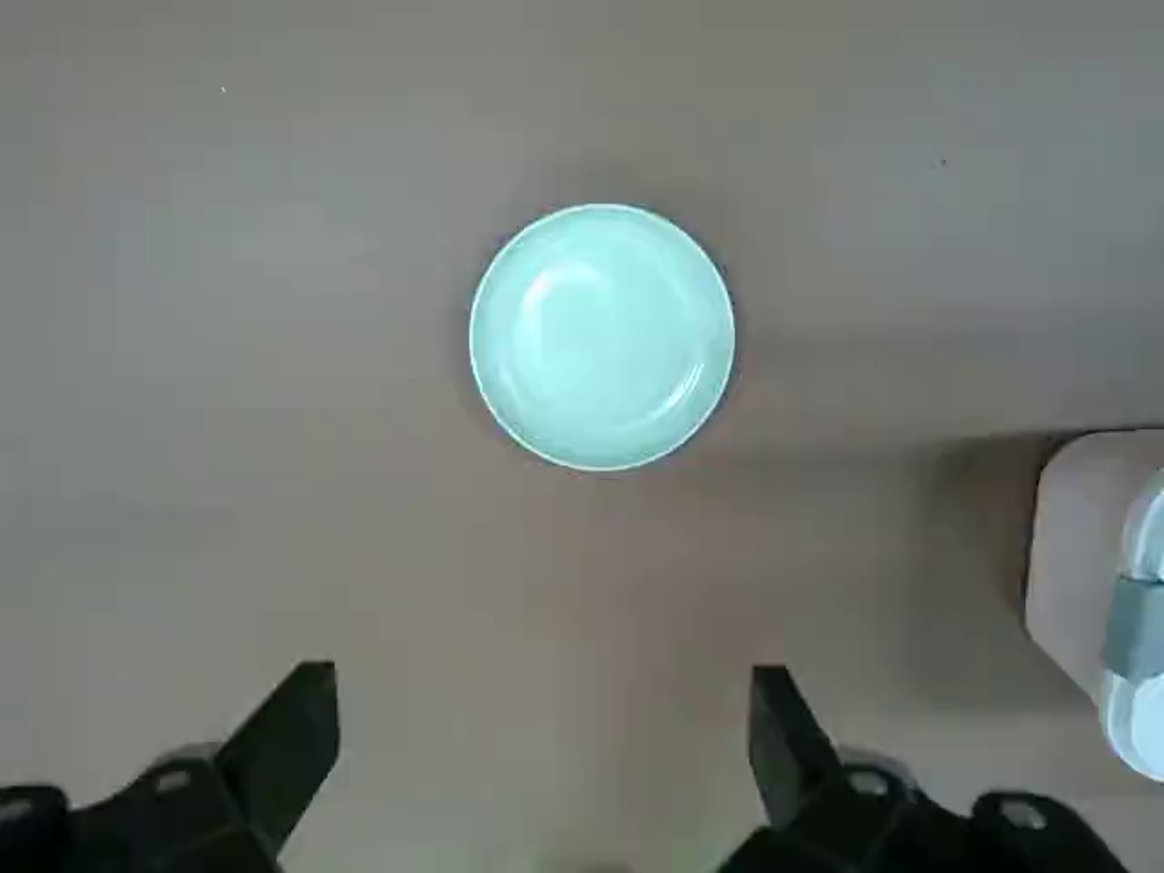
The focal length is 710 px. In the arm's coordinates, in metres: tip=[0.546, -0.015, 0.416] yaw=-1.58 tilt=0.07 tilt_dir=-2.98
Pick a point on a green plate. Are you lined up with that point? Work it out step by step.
Green plate: at (601, 326)
Where the gripper would land: (576, 409)
Offset right in the image ≈ 0.019 m
Offset up in the image ≈ 0.064 m
Image right, in the arm's axes = (cos(yaw), sin(yaw)) = (cos(-1.58), sin(-1.58)) = (-0.009, -1.000)
Image up, in the arm's axes = (-sin(yaw), cos(yaw)) = (1.000, -0.009)
Move = offset right · image right + offset up · image up = 0.019 · (-0.009, -1.000) + 0.064 · (1.000, -0.009) = (0.064, -0.020) m
New position = tip + move = (0.546, -0.015) + (0.064, -0.020) = (0.610, -0.035) m
Length of the move = √(0.064² + (-0.020)²) = 0.067 m
Lined up (within 0.02 m)? 0.067 ≥ 0.02, so no
